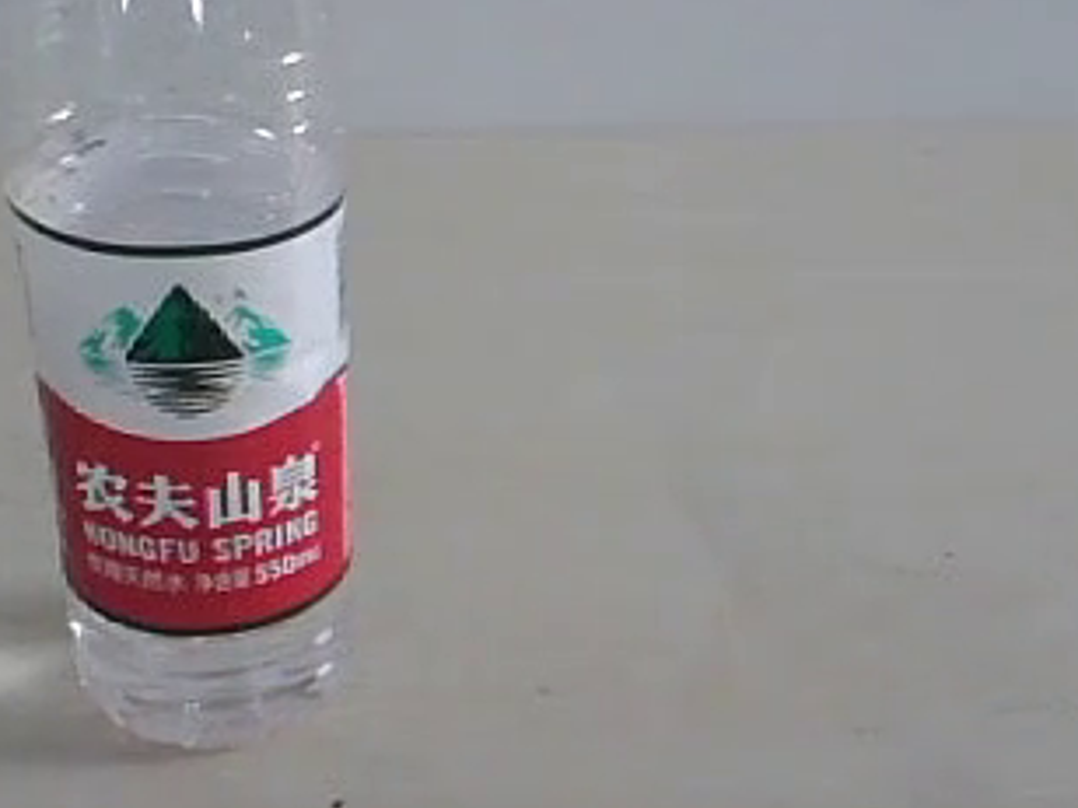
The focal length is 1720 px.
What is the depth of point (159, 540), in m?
0.343
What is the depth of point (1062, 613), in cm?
44.5
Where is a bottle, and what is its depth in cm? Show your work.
Pixel: (169, 117)
Edges: (19, 253), (340, 231)
Size in pixels = √((340 - 19)² + (253 - 231)²) = 322 px
Actual size ≈ 5.8 cm
Distance = focal length · actual size / size in pixels = 1720 · 5.8 / 322 = 31.0 cm
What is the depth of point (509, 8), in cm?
66.4
